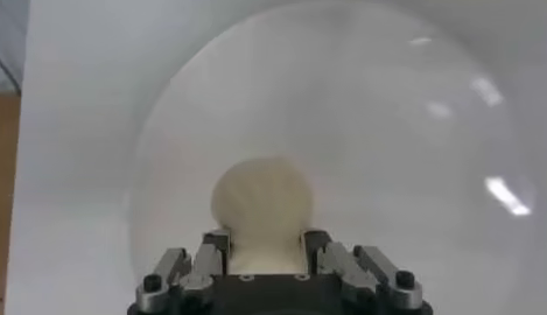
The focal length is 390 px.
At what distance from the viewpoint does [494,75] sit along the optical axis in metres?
0.331

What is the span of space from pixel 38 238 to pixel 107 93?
0.121 meters

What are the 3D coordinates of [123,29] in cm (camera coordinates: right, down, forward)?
(-11.3, -9.5, 27.8)

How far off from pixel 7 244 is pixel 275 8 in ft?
3.230

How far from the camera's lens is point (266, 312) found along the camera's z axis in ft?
0.458

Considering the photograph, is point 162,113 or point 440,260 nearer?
point 162,113

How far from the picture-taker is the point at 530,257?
34.8cm

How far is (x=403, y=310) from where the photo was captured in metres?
0.146

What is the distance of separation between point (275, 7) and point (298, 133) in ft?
0.324

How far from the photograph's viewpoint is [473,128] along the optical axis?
0.311 meters

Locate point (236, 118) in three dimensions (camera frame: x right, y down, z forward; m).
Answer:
(-0.028, -0.029, 0.286)

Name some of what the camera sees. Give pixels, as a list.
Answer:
- baozi [262,202]

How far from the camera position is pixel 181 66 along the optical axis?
0.287 meters

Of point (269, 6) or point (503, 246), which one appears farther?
point (503, 246)

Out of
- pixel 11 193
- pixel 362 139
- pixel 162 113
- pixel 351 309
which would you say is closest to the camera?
pixel 351 309

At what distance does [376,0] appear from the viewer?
1.014ft

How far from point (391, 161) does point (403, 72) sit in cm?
7.0

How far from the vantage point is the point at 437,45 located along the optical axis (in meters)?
0.291
